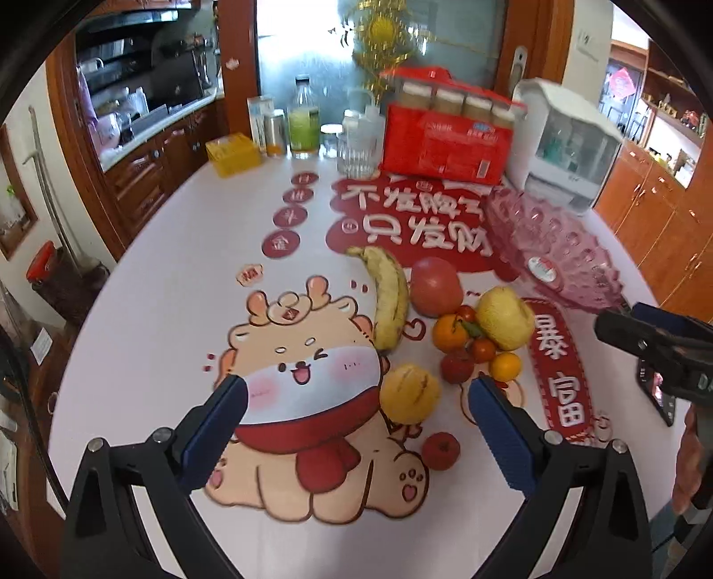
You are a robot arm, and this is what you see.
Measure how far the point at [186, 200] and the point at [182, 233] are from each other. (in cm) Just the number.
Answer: 12.6
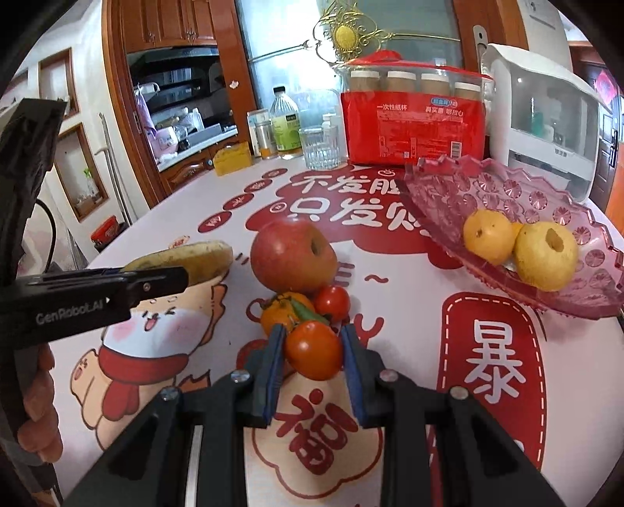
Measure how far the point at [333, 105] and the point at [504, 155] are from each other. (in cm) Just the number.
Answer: 44.0
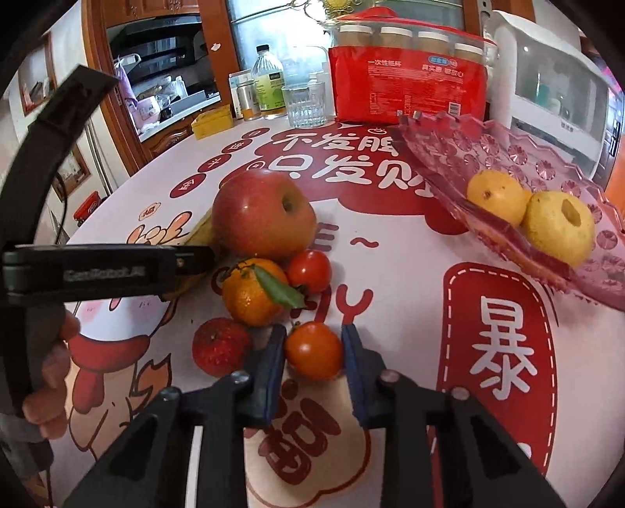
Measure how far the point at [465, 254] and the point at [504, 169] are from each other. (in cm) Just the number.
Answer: 16.4
